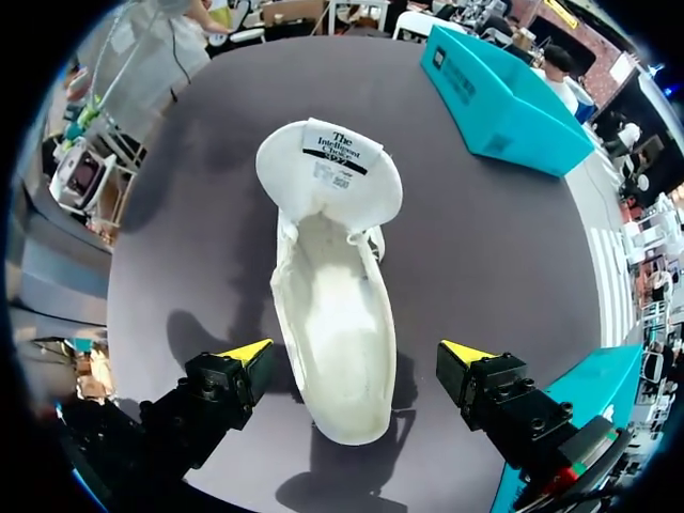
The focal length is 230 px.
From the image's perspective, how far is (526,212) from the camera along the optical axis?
11.76 inches

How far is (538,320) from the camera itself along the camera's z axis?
0.25 meters

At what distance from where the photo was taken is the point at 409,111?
33.3 cm

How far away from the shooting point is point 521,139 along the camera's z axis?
0.26m

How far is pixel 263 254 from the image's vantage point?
243 millimetres

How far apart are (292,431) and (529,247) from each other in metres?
0.42

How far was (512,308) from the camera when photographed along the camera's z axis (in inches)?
9.93

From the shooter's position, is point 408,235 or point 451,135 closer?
point 408,235

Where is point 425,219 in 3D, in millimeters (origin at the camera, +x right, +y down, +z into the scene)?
(87, -55, 273)

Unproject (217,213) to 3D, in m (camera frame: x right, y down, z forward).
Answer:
(-0.185, -0.066, 0.252)

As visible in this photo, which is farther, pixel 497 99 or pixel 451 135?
pixel 451 135

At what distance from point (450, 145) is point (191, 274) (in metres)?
0.43

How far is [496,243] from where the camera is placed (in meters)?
0.28

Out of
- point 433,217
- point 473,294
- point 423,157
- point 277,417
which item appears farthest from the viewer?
point 423,157

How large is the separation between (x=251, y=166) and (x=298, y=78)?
0.26 meters

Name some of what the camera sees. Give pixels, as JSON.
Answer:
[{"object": "shoe", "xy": [335, 310]}]

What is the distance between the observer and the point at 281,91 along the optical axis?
12.98 inches

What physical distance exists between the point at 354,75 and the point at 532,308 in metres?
0.55
